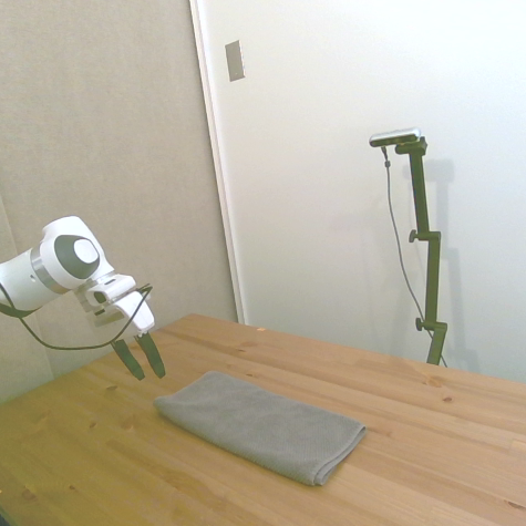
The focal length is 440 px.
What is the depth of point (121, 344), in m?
0.90
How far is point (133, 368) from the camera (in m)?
0.91
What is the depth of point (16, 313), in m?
0.75
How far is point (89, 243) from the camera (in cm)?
78.9
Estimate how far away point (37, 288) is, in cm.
73.1
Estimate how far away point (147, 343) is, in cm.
83.5
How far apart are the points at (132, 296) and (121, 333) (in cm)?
9.4
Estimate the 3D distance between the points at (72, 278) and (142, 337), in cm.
17.2
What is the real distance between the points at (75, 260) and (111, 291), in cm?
8.7
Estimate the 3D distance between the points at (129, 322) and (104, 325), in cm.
10.2
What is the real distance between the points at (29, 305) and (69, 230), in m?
0.15
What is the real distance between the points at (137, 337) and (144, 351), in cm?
3.2
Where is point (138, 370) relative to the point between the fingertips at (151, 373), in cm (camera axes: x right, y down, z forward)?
-3.2, 0.0, 2.8
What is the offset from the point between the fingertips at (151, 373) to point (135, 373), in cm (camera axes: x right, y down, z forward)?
-3.7, 0.5, 2.1
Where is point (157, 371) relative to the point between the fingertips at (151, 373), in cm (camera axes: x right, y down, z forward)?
2.3, -1.4, -4.1
